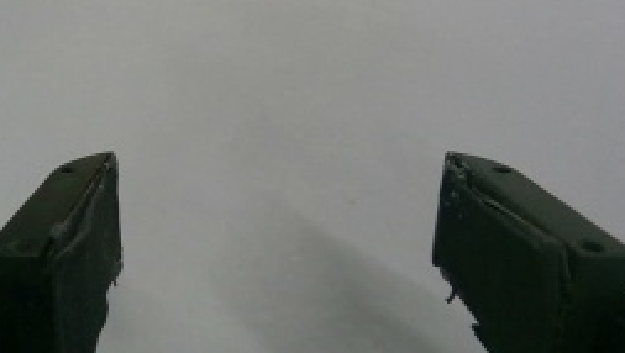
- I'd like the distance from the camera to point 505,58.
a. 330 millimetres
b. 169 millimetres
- b.
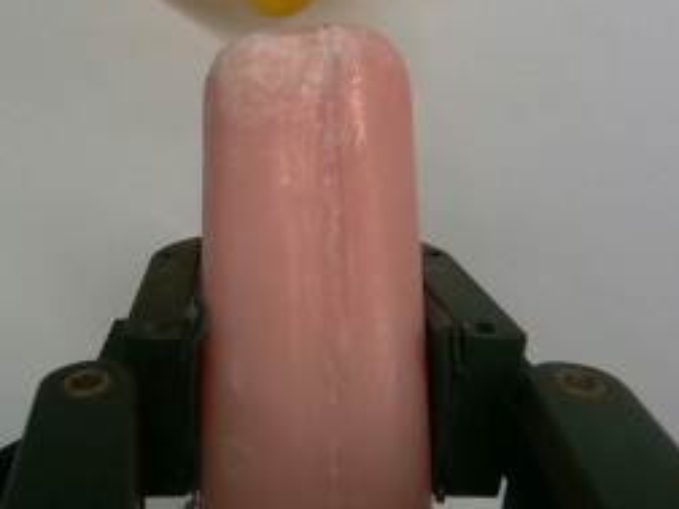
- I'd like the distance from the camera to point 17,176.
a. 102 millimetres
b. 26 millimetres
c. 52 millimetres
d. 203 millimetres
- d.
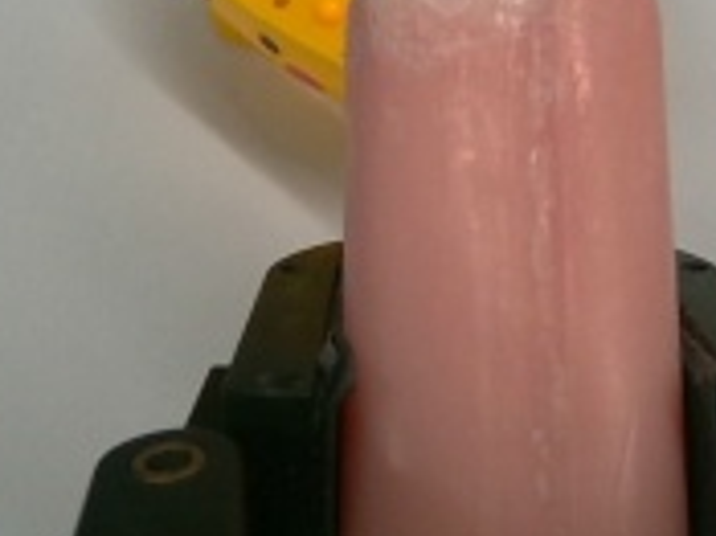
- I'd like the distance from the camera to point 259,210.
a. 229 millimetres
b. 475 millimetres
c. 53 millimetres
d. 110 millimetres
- a.
